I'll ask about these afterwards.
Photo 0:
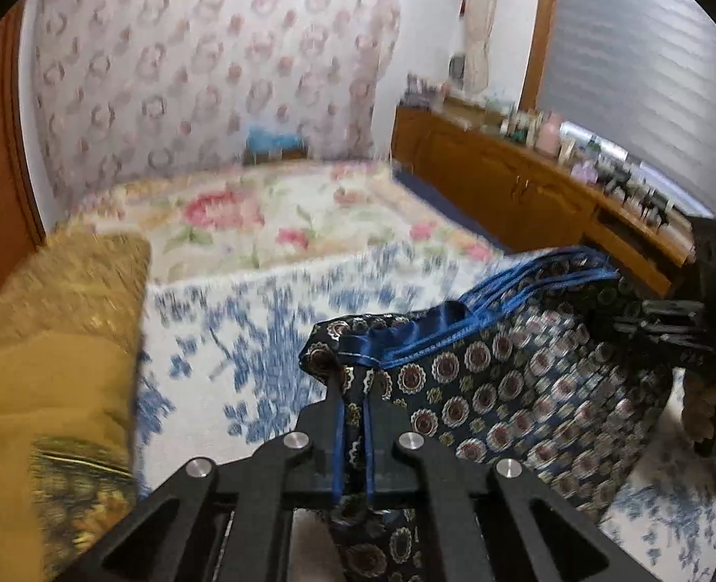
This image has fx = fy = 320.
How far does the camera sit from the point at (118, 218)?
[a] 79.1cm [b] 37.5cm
[a]
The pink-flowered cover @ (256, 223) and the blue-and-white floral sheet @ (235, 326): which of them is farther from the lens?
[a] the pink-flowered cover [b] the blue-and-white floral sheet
[a]
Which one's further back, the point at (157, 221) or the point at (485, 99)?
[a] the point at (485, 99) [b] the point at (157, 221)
[a]
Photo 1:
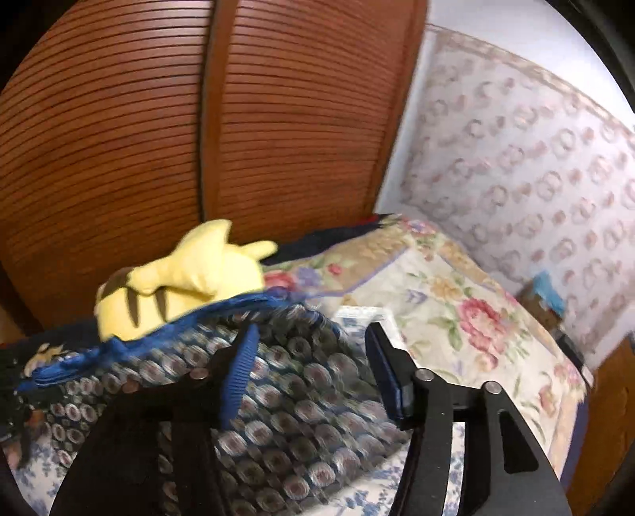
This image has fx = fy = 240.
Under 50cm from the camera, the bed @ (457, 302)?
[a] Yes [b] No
[b]
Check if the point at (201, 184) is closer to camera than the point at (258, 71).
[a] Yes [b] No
[b]
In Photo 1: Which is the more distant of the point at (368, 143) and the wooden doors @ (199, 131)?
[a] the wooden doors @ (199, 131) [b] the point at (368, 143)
[b]
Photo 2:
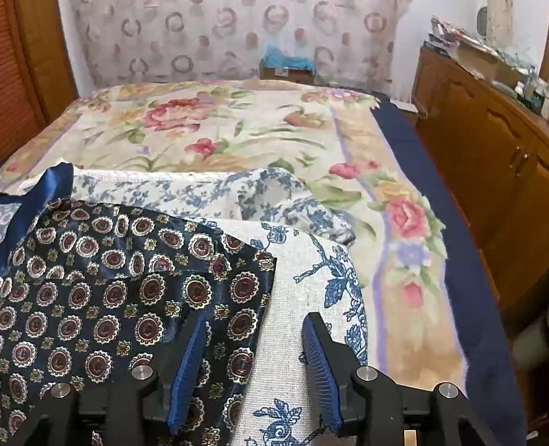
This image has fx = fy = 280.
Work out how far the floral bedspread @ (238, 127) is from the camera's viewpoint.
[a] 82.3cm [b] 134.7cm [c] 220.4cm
[a]
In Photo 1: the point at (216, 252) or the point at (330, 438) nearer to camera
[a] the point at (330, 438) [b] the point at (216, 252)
[a]
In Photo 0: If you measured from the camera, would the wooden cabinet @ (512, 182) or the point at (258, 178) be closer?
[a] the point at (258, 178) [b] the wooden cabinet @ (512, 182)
[a]
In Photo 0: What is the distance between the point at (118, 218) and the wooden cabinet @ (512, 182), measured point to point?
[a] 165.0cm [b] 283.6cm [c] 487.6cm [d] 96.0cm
[a]
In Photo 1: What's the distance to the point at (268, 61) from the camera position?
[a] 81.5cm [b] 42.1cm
[b]
